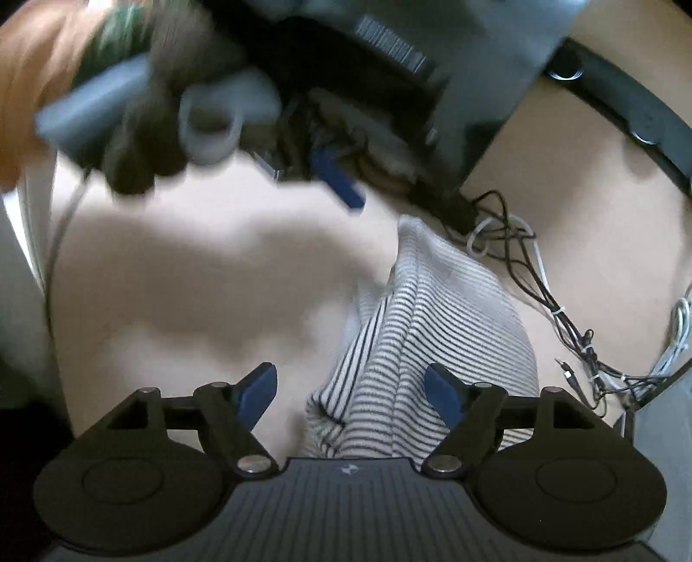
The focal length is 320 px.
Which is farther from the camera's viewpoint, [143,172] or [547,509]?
[143,172]

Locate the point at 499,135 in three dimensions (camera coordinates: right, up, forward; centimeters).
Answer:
(23.2, 25.0, 42.2)

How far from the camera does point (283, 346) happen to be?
8.73 inches

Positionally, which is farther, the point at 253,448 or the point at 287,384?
the point at 287,384

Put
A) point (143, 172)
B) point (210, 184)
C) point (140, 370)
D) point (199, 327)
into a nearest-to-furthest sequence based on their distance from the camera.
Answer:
point (143, 172) → point (140, 370) → point (199, 327) → point (210, 184)

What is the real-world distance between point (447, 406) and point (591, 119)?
18.88 inches

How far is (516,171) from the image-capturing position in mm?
425

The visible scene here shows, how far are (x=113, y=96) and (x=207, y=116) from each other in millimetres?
46

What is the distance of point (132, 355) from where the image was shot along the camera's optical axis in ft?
0.551

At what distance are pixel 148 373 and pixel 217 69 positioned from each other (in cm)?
17.0

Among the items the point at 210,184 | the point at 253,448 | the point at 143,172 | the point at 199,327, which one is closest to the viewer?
the point at 253,448

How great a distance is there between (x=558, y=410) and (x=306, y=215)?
322 millimetres

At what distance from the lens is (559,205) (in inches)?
15.55

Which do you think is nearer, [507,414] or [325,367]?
[507,414]

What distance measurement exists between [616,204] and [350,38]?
0.445 meters

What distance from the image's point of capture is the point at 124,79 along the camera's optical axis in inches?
3.31

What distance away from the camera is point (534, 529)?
0.036 metres

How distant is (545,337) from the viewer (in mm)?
382

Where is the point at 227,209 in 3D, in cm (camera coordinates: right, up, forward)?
(-12.5, 8.7, 30.3)

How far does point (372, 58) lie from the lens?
105 mm

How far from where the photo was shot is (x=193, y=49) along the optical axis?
0.296ft

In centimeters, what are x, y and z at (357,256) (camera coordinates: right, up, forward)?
(0.6, 4.0, 33.3)

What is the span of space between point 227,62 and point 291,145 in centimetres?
9.1
